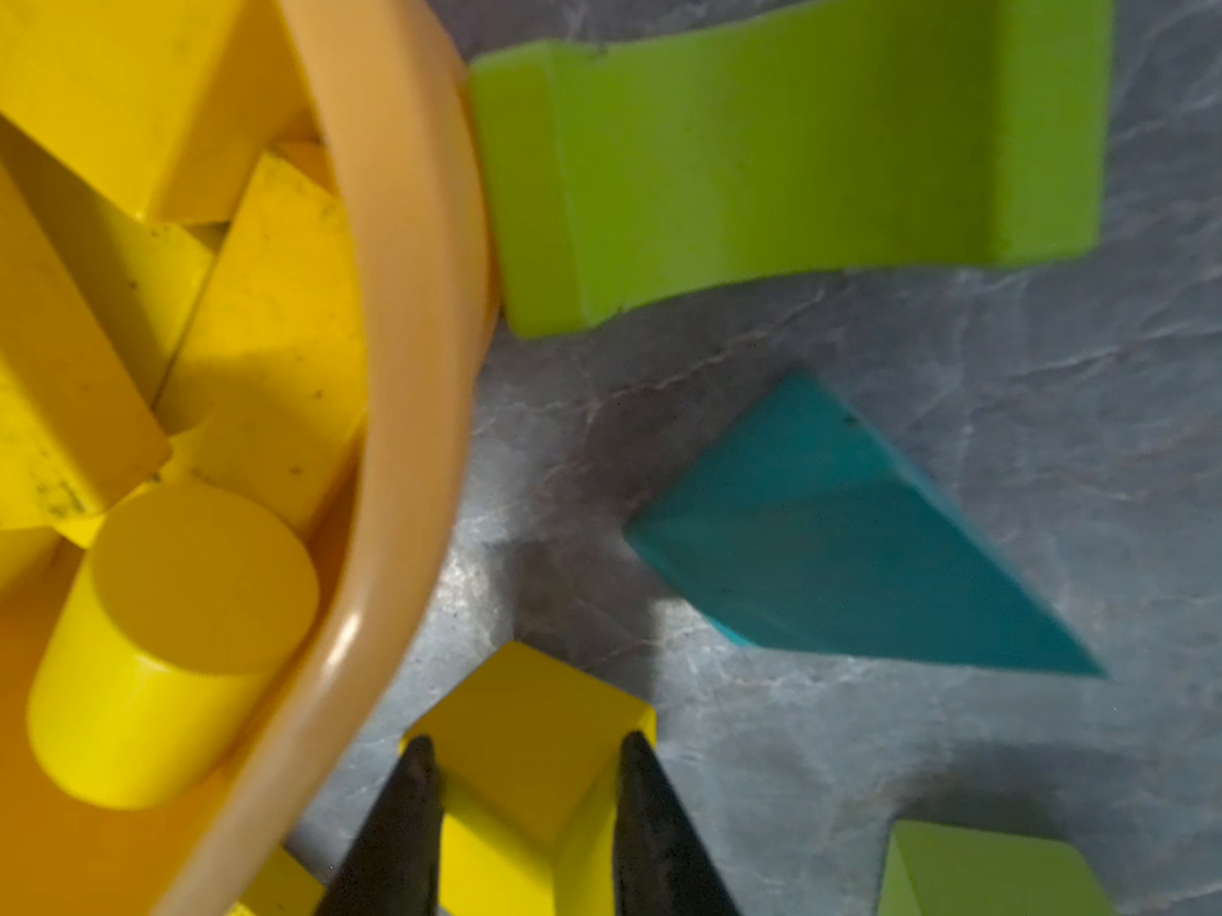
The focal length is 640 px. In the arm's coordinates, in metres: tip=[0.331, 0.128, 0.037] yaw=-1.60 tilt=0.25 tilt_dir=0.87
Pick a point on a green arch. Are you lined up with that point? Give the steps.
Green arch: at (786, 126)
Going straight down, the gripper lands at: (522, 777)
Offset right in the picture ≈ 0.029 m
Offset up in the picture ≈ 0.085 m
Picture right, in the arm's axes = (cos(yaw), sin(yaw)) = (cos(-1.60), sin(-1.60)) = (-0.029, -1.000)
Picture up, in the arm's axes = (-sin(yaw), cos(yaw)) = (1.000, -0.029)
Move = offset right × picture right + offset up × picture up = 0.029 × (-0.029, -1.000) + 0.085 × (1.000, -0.029) = (0.084, -0.031) m
New position = tip + move = (0.331, 0.128) + (0.084, -0.031) = (0.415, 0.097) m
Distance to move = √(0.084² + (-0.031)²) = 0.090 m
Lined up (within 0.02 m)? 0.090 ≥ 0.02, so no
